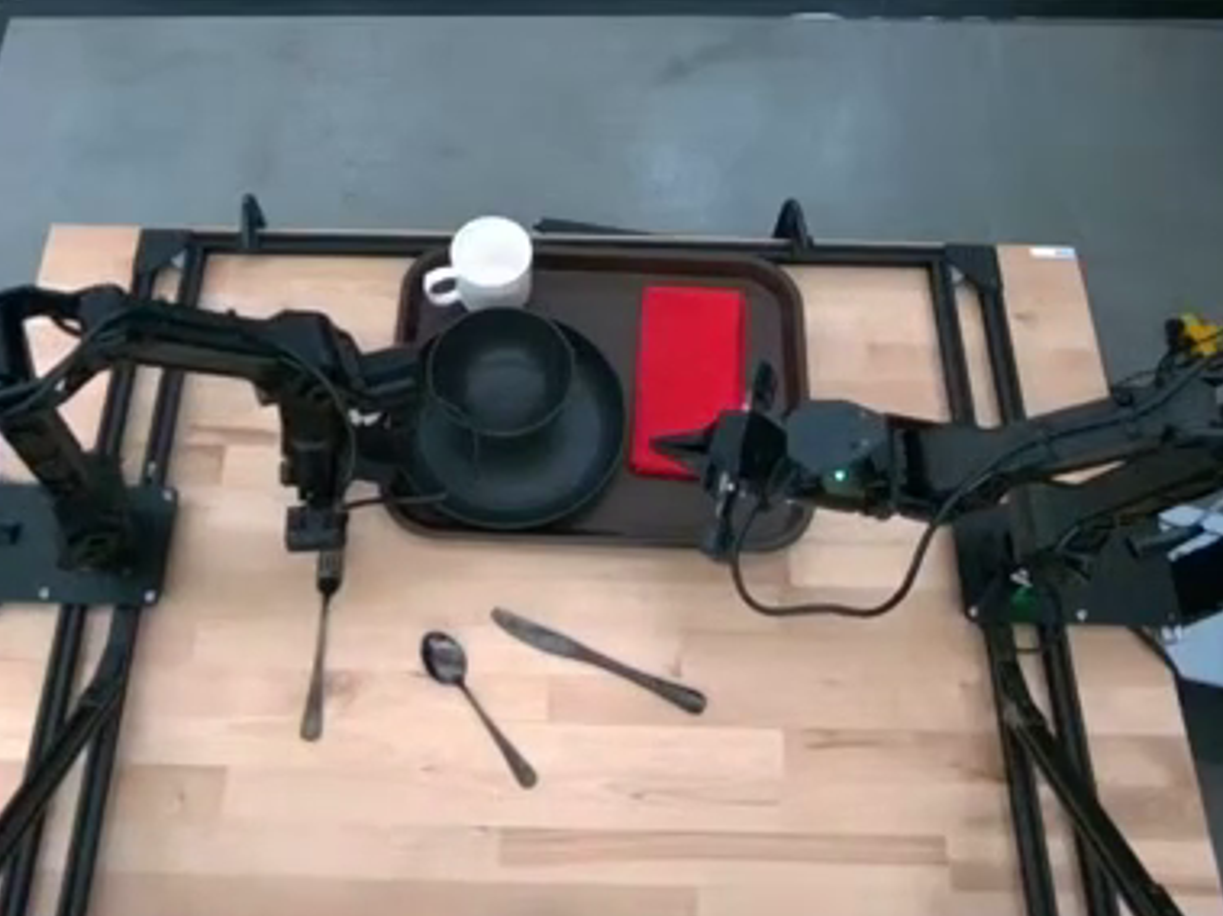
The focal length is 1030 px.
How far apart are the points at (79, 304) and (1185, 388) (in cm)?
77.2
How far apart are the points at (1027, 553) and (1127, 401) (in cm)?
22.8
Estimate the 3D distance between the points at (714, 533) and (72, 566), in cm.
58.9
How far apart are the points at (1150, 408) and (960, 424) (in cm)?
13.7
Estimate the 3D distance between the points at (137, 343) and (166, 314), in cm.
4.4
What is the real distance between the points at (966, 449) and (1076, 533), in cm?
16.8
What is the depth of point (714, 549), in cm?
87.3
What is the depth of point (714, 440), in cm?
84.6
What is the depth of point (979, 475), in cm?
78.9
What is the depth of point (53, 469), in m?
0.833
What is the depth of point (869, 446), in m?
0.786
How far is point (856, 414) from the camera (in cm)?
78.2
